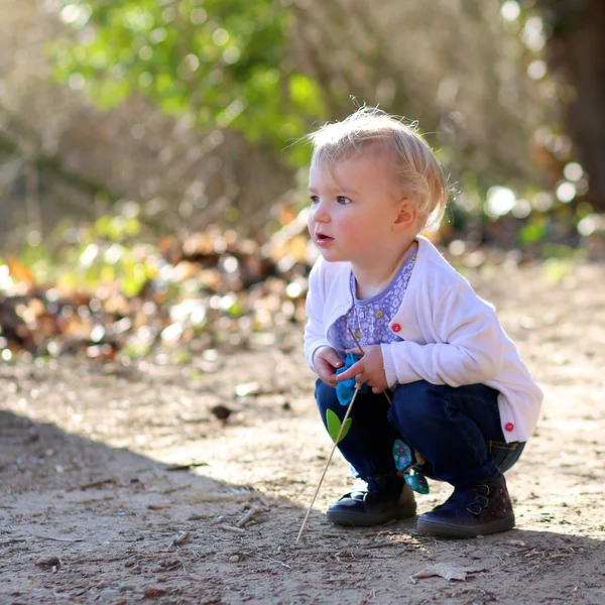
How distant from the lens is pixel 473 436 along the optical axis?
470cm

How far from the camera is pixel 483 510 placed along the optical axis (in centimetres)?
480

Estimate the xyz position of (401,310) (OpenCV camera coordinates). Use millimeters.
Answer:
(250, 19, 4758)

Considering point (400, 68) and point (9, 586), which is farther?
point (400, 68)

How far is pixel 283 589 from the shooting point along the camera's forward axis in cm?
406

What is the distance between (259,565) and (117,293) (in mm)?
8061

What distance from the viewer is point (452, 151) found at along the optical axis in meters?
22.0

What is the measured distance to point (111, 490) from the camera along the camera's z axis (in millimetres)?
5812

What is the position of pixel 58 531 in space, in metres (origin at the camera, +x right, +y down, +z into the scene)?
(-0.64, 0.60, 4.96)

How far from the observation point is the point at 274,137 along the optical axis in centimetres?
1658

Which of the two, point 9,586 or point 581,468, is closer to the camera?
point 9,586

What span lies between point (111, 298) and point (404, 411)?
751 cm

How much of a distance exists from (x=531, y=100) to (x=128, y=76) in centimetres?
893

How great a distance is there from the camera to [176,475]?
6082 mm

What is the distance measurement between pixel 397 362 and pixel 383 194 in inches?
17.2

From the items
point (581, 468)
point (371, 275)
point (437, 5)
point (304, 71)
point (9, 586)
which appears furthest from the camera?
point (437, 5)

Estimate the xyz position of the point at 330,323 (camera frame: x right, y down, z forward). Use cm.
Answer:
(7, 6, 507)

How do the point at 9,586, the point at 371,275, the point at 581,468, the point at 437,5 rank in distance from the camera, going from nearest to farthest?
the point at 9,586, the point at 371,275, the point at 581,468, the point at 437,5

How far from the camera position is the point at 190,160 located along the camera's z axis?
59.1ft

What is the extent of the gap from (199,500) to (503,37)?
18.8 m

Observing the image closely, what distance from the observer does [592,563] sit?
4359 mm

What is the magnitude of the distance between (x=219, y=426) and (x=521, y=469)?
1569 mm
